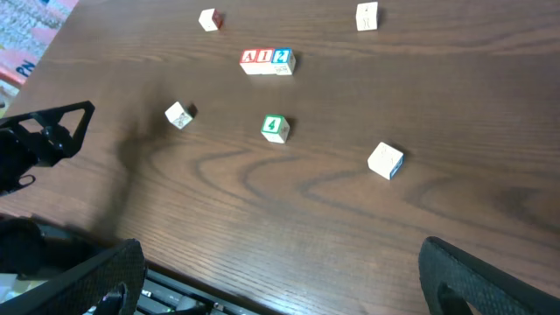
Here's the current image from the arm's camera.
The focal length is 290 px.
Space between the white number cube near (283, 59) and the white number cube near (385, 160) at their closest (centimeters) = 20.0
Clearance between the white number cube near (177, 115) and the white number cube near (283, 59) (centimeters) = 16.6
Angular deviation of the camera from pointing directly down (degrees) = 30
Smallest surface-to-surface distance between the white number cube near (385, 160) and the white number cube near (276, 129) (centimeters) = 12.8
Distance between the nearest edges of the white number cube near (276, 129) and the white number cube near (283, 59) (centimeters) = 9.4
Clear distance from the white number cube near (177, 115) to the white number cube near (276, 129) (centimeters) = 15.8
